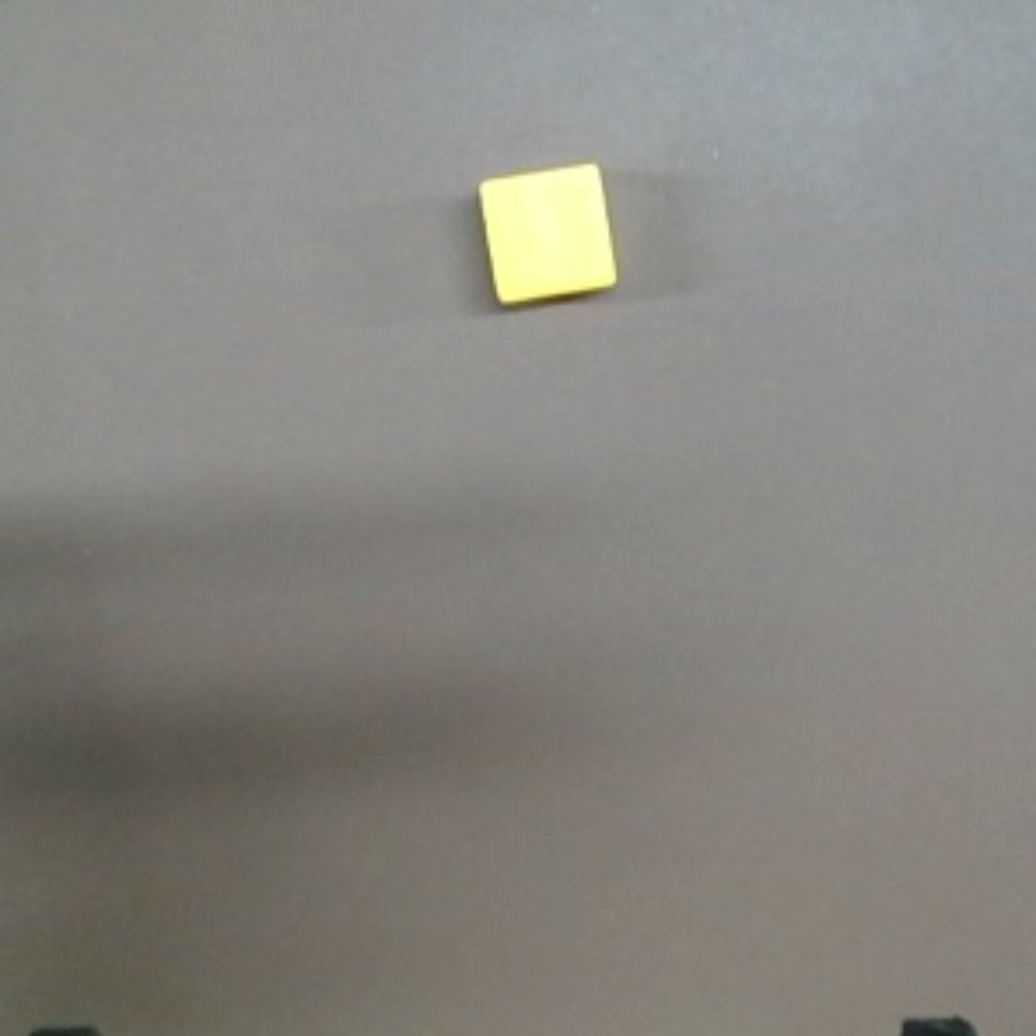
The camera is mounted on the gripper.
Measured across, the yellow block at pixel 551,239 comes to 1.9 inches.
